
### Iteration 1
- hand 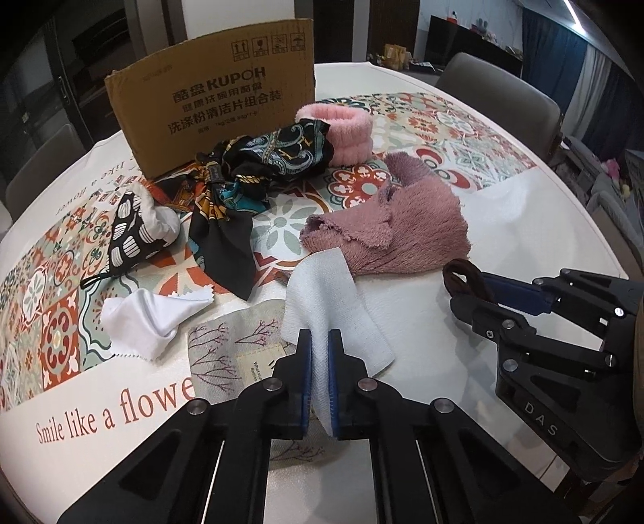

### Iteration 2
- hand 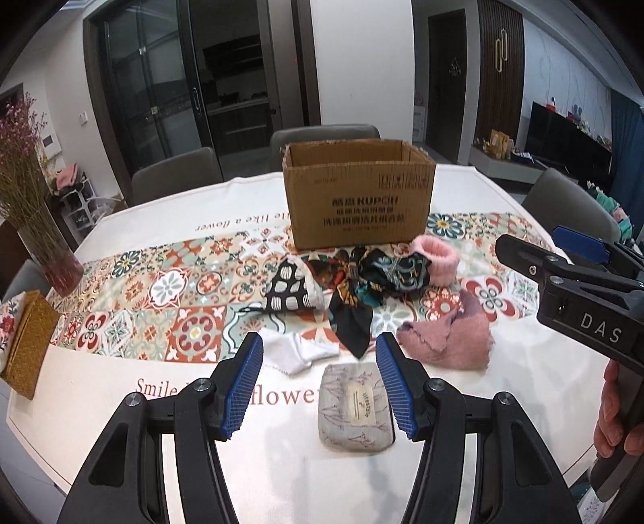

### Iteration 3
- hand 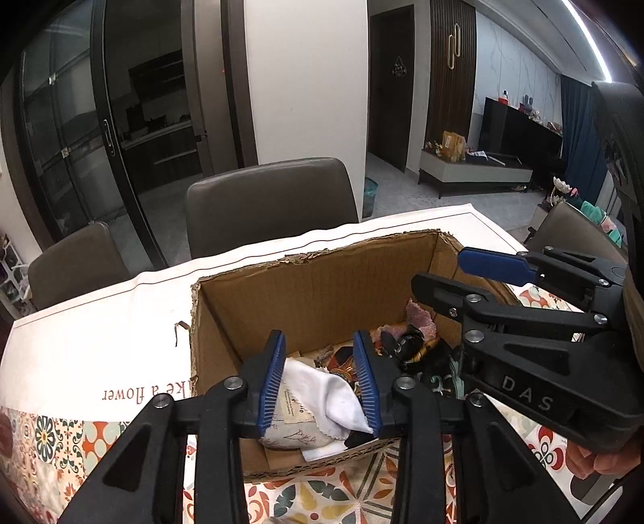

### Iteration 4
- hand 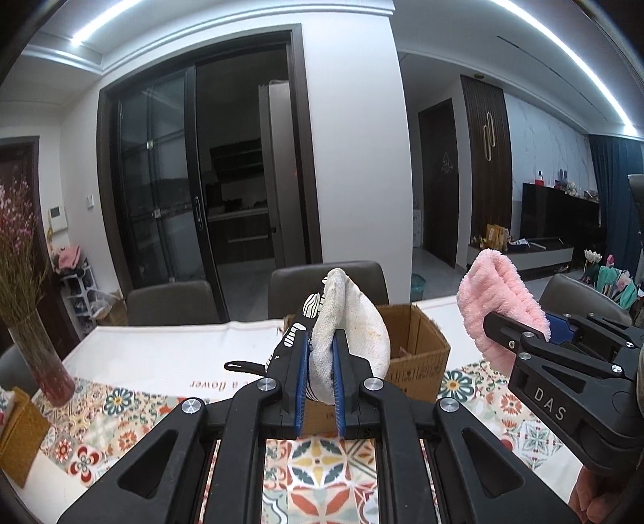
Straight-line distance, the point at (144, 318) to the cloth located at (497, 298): 93.2 centimeters.
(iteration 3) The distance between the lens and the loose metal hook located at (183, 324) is 32.5 centimeters.
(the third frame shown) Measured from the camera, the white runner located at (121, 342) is 29.4 centimeters away.
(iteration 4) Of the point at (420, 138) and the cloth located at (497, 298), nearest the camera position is the cloth located at (497, 298).
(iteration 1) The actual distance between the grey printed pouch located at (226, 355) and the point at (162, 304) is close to 6.9 centimeters.
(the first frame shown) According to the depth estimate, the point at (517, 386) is 6.5 centimeters from the camera.
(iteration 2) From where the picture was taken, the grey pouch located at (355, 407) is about 22.4 centimeters away.
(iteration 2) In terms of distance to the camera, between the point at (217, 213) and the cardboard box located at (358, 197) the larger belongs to the point at (217, 213).
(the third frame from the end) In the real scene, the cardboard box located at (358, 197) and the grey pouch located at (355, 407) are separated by 28.1 centimeters, point to point.
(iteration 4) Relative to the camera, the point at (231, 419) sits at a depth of 6.1 centimeters.
